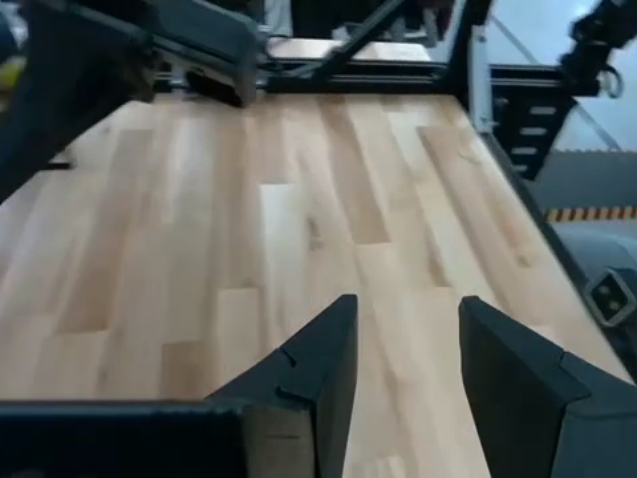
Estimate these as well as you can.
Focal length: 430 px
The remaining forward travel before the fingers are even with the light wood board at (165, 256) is 289 mm.
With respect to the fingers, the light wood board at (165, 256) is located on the left.
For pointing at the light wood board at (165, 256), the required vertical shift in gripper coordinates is down.
